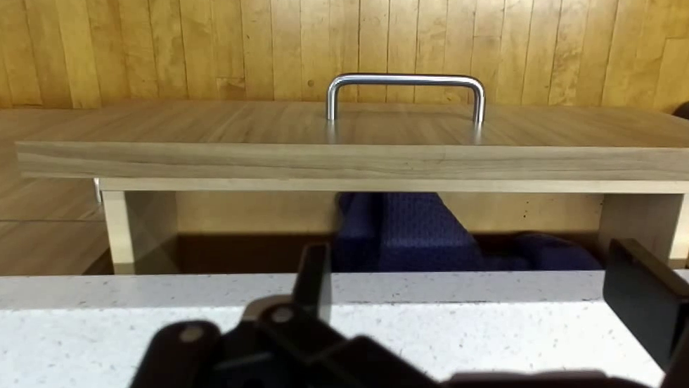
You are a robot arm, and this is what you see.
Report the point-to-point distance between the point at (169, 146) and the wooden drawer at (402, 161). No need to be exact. 5 inches.
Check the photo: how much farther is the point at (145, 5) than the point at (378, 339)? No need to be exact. 30 inches.
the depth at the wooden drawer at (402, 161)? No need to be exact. 11 inches.
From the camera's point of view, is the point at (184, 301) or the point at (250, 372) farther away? The point at (184, 301).
